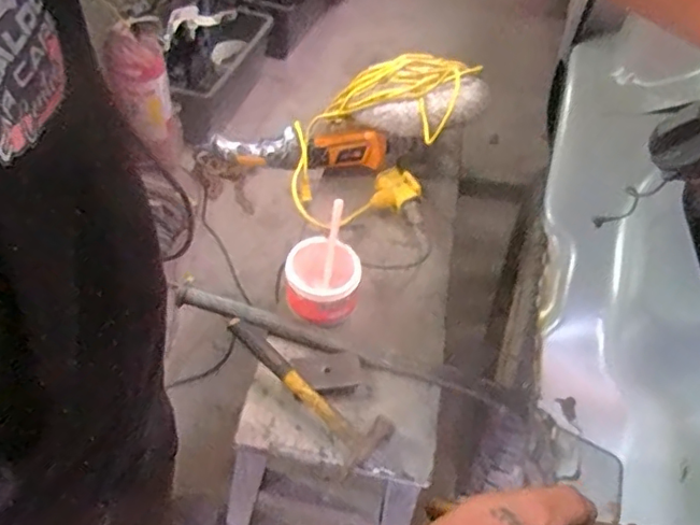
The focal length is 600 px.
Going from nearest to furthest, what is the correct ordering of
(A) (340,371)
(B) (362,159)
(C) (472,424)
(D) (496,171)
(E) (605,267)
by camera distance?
(E) (605,267) < (A) (340,371) < (C) (472,424) < (B) (362,159) < (D) (496,171)

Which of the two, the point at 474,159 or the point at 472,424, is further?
the point at 474,159

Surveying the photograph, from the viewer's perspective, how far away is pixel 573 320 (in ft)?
2.124

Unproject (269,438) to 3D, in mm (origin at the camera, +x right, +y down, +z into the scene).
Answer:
(-99, 217, 746)

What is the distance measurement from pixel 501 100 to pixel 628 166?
148.2cm

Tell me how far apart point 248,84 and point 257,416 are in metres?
1.579

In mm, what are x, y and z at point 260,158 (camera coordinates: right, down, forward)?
(-154, -180, 1046)

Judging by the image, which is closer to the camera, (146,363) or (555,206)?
(146,363)

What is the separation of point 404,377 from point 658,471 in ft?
1.036

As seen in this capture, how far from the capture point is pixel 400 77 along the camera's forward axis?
96.9 cm

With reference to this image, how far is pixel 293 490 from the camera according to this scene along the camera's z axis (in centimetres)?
107.2

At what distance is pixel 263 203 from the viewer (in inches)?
72.77

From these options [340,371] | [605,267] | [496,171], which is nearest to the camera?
[605,267]

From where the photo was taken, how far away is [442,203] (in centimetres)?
104.7

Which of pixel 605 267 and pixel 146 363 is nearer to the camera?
pixel 146 363

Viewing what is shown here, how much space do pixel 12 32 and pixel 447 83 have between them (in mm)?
794

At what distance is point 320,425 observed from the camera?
2.485 ft

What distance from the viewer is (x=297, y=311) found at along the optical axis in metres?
0.841

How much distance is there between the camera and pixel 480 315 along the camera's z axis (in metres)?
1.571

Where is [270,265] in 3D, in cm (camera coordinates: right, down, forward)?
(-23.5, 0.8, 178.8)

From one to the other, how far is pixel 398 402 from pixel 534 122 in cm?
147.3

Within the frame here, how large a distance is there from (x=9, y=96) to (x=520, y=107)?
1983 mm

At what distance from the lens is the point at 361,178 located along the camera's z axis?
3.460ft
